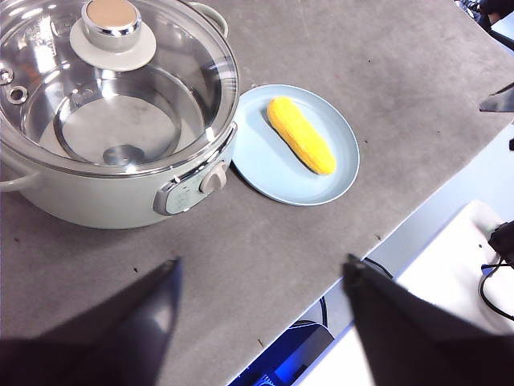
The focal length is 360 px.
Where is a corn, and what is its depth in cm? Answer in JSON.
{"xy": [291, 125], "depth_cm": 50.8}
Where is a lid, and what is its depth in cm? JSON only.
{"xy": [79, 116], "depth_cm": 42.8}
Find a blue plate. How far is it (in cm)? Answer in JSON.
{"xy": [267, 162], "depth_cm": 50.4}
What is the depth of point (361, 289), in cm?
11.3
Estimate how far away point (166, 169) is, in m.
0.320
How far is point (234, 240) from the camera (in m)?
0.450
